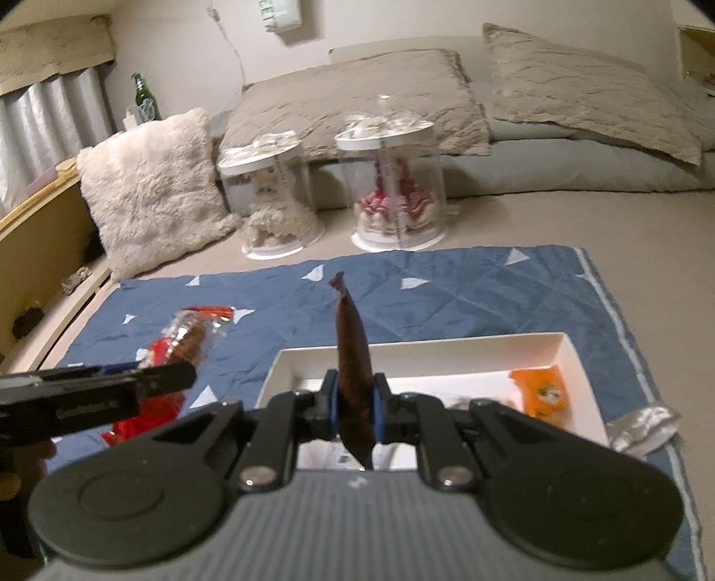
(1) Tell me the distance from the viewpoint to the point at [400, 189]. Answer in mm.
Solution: 551
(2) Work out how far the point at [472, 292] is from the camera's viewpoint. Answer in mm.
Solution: 443
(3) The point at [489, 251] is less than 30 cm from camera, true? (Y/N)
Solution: N
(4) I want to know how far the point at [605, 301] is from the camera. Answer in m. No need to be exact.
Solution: 0.37
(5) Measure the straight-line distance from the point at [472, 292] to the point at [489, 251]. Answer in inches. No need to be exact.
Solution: 4
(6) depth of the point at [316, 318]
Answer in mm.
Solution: 465
